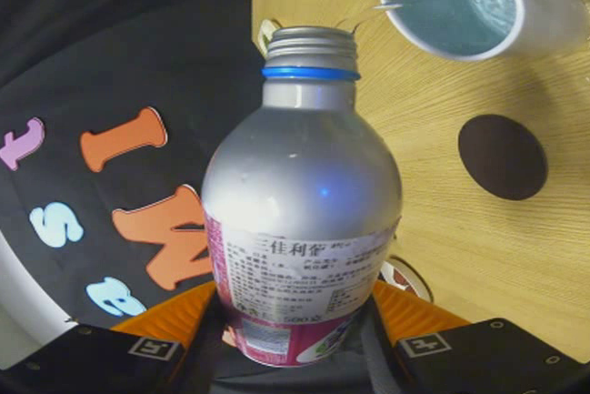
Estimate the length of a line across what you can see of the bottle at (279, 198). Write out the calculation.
True size ≈ 6.0 cm
Edge pixels: (204, 208), (400, 182)
Apparent size = √((400 − 204)² + (208 − 182)²) = 198 px
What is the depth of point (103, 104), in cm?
60.0
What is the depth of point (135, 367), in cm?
6.1
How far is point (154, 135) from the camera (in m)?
0.64
